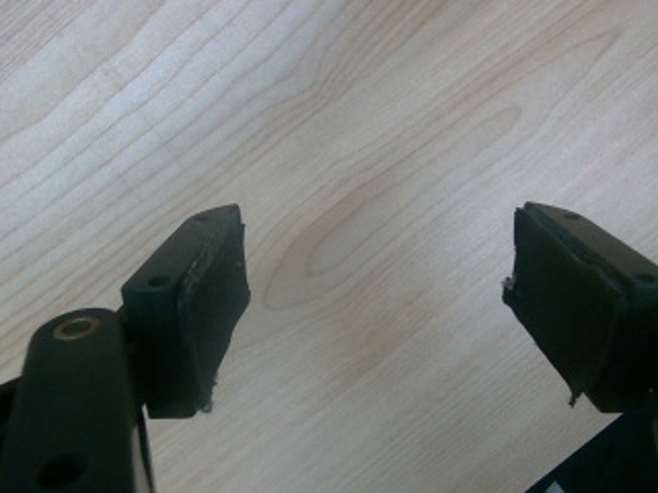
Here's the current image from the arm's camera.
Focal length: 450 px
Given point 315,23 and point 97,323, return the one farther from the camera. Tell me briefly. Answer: Point 315,23 is the farther one.
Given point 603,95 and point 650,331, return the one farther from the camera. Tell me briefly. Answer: Point 603,95 is the farther one.
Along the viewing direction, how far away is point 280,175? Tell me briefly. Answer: That's 176mm.
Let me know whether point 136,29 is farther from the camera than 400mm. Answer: No.
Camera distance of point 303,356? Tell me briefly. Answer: Roughly 181mm from the viewpoint.
